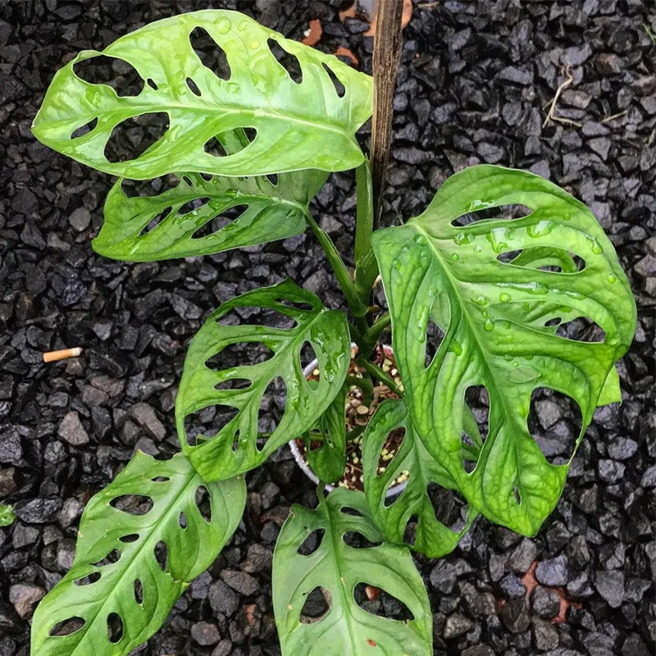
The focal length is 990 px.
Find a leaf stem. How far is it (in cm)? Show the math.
Location: (339, 270)
Edges: (308, 211), (365, 324)
Apparent size = sqrt((365 - 308)^2 + (324 - 211)^2) = 127 px
True size: about 7.8 cm
Distance from the camera = focal length * true size / apparent size = 990 * 7.8 / 127 = 60.8 cm
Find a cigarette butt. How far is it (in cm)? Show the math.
Location: (61, 354)
Edges: (43, 358), (81, 350)
Apparent size = sqrt((81 - 43)^2 + (358 - 350)^2) = 39 px
True size: about 3.2 cm
Distance from the camera = focal length * true size / apparent size = 990 * 3.2 / 39 = 81.2 cm
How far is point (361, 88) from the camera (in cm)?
56.0
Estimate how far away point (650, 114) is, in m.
0.919
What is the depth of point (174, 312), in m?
0.845
